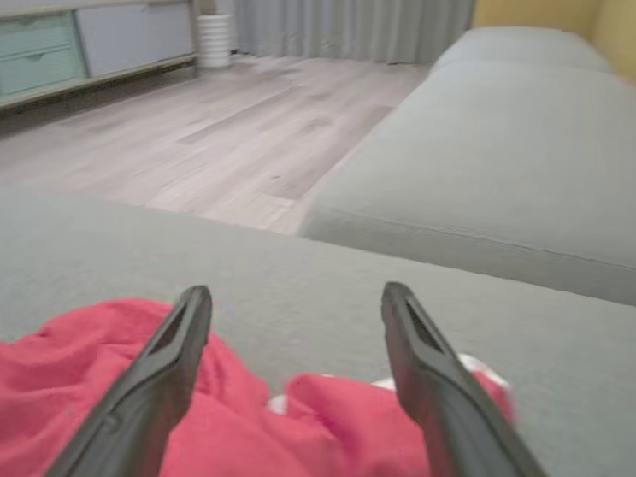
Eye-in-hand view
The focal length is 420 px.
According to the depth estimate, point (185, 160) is 1.60 meters from the camera.
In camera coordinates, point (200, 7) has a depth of 3.12 meters.
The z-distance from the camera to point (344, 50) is 3.53 meters.
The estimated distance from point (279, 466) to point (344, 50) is 3.76 meters.
